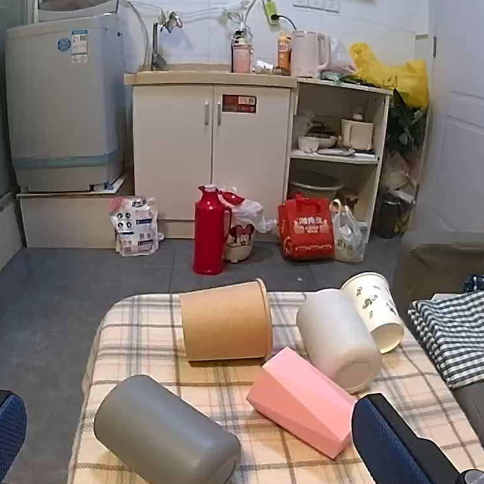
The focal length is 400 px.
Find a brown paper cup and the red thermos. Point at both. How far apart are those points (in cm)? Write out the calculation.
Brown paper cup: pixel (228, 319), depth ≈ 39.3 cm
Red thermos: pixel (208, 228), depth ≈ 156.3 cm
Offset across the image ≈ 25.3 cm
Depth offset = 156.3 − 39.3 = 117.0 cm
Straight-line distance = √(offset across the image² + depth offset²) = √(25.3² + 117.0²) = 119.7 cm
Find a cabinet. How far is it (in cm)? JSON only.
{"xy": [213, 150], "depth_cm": 172.1}
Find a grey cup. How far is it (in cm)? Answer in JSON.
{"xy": [166, 442], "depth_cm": 26.6}
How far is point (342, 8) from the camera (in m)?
1.649
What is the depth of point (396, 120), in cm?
167.8
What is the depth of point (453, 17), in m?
1.282
